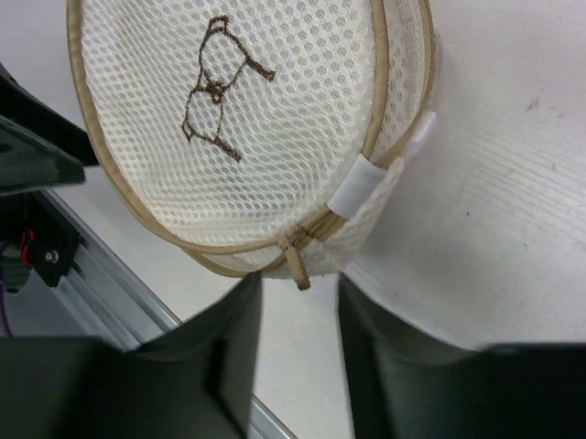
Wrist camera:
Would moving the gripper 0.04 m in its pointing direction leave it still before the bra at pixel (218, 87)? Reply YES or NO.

YES

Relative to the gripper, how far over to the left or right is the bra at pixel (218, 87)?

It's 3.4 cm left.

